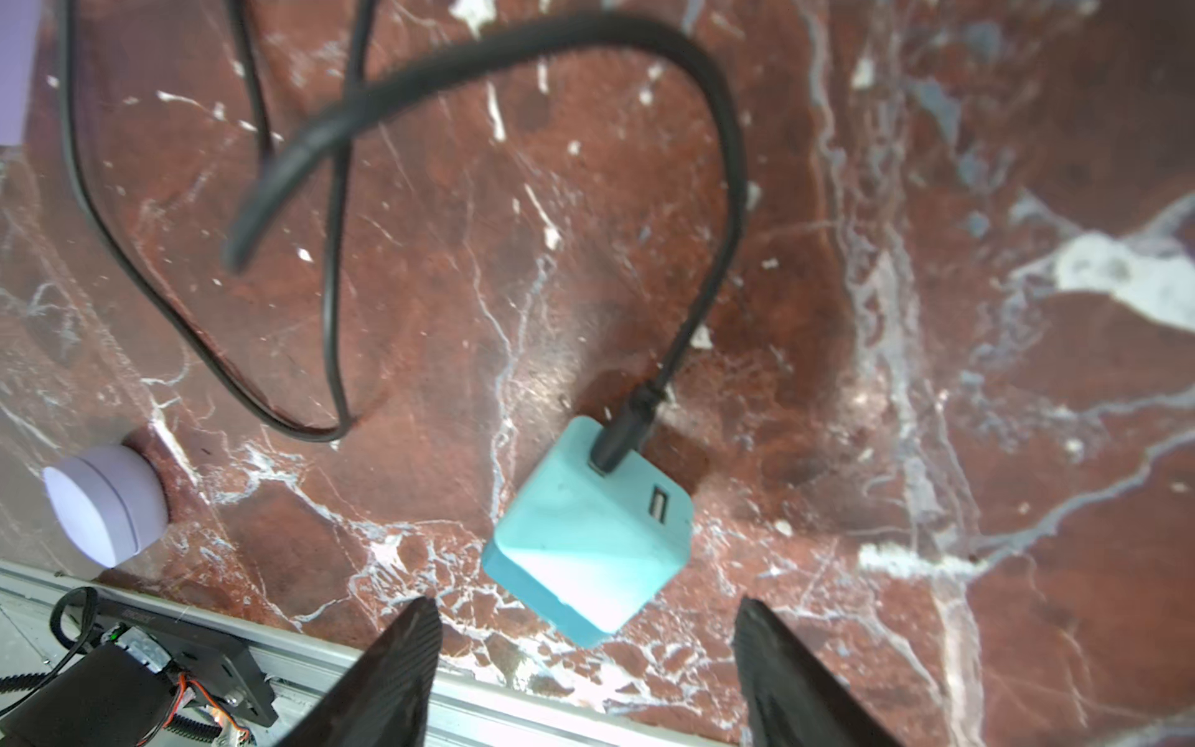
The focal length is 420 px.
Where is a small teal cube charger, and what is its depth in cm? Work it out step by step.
Location: (587, 548)
Edge pixels: (535, 611), (650, 464)
Apparent size = √((650 - 535)² + (611 - 464)²) = 187 px
Real size ≈ 4.4 cm
Distance from the camera = focal length · real size / apparent size = 420 · 4.4 / 187 = 9.9 cm
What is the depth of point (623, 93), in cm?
8.5
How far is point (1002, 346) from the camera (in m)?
0.082
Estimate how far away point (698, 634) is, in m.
0.136
